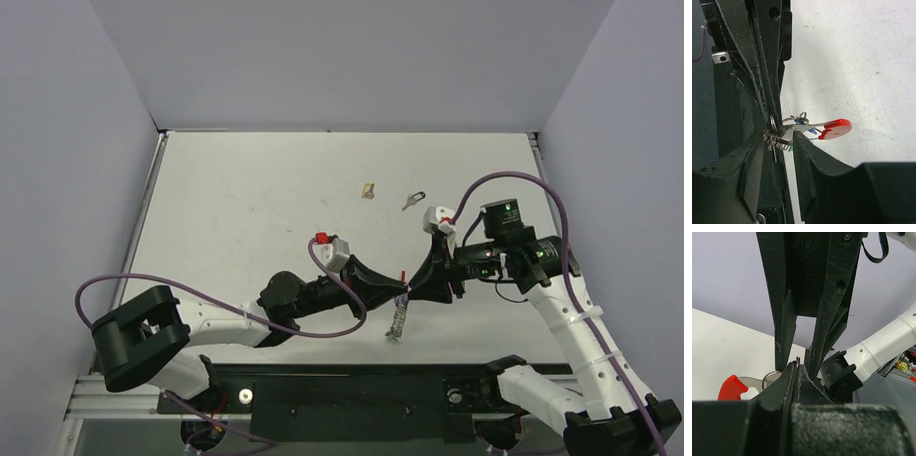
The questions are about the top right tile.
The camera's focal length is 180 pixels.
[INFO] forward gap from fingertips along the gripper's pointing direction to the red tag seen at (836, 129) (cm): 1.8
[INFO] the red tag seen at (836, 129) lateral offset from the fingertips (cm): right by 5.6
